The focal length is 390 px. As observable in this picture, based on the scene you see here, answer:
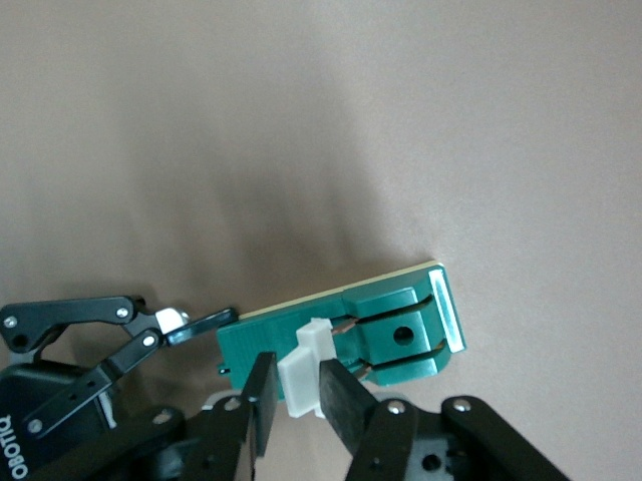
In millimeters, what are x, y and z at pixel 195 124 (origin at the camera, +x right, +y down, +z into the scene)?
(-74, -68, 222)

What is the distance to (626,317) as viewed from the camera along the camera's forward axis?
0.206 m

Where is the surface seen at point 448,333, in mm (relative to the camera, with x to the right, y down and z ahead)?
(59, 43, 182)

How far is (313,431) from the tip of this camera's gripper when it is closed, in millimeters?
80

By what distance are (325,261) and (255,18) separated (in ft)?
0.466

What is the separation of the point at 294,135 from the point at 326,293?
9.0 cm

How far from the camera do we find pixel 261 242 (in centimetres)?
22.2

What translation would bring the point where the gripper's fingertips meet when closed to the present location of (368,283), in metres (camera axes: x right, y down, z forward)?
(0.034, -0.038, 0.038)

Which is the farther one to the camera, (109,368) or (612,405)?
(612,405)

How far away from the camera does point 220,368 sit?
0.201 m

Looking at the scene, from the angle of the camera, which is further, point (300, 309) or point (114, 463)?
point (300, 309)

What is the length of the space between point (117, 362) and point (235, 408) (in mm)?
99

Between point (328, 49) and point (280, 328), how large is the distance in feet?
0.501

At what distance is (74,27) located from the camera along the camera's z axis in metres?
0.227

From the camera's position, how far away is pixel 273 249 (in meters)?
0.222

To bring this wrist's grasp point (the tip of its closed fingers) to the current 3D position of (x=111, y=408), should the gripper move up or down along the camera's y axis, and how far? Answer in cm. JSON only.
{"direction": "down", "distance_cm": 2.1}

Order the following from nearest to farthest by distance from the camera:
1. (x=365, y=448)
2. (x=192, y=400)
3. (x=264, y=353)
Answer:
(x=365, y=448) < (x=264, y=353) < (x=192, y=400)

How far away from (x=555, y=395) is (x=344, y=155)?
176 millimetres

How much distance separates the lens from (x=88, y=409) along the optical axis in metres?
0.182

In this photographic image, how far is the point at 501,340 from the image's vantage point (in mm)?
213

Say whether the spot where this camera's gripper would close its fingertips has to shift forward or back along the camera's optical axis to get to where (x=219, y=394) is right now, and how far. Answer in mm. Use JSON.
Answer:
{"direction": "forward", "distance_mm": 36}

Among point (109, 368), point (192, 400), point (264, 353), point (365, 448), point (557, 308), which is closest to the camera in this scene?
point (365, 448)

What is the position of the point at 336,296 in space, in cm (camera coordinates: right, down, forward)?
(0.6, 2.7, 19.6)

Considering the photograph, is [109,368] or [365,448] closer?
[365,448]

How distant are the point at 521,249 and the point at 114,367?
0.709 ft

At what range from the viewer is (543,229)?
0.681ft

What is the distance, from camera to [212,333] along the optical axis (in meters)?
0.226
